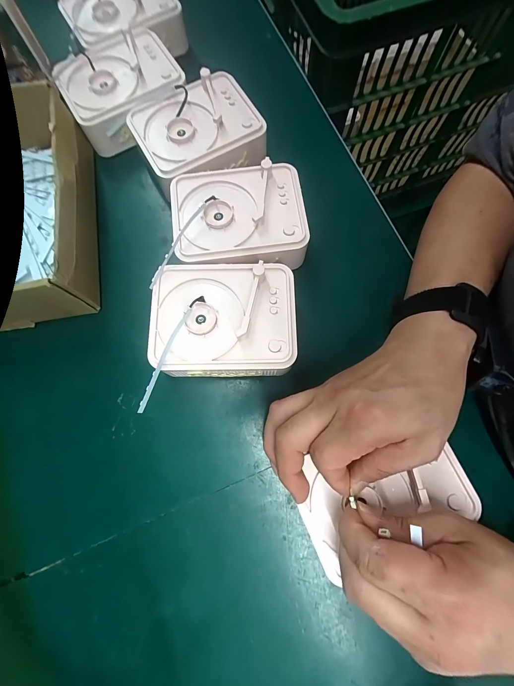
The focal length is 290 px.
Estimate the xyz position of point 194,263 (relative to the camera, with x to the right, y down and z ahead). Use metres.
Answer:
(-0.057, -0.073, 0.260)

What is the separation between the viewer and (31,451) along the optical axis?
0.276m

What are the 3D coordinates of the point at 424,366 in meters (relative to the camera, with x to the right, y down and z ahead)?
(0.108, 0.015, 0.183)

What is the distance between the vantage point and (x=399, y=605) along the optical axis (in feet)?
0.498

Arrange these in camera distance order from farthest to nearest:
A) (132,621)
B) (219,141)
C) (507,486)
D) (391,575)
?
(219,141)
(507,486)
(132,621)
(391,575)

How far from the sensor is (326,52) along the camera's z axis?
1.034ft

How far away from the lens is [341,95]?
0.386 meters

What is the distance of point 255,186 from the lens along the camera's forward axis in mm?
279

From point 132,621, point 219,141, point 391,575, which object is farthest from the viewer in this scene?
point 219,141

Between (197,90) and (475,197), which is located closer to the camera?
(475,197)

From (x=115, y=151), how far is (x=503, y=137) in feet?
1.236

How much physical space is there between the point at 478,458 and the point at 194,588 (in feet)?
0.899

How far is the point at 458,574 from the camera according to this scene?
0.478ft

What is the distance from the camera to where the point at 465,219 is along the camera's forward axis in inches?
9.46

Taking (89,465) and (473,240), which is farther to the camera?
(89,465)

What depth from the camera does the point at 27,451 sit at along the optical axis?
277mm

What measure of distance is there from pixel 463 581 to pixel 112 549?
0.824 ft

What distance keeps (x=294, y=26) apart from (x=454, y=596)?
560mm

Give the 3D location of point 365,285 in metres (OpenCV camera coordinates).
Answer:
(0.112, -0.060, 0.295)

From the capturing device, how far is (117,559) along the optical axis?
0.238 metres

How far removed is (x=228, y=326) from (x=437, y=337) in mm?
157

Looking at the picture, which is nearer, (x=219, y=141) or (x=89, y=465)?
(x=89, y=465)

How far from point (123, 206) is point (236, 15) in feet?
1.170
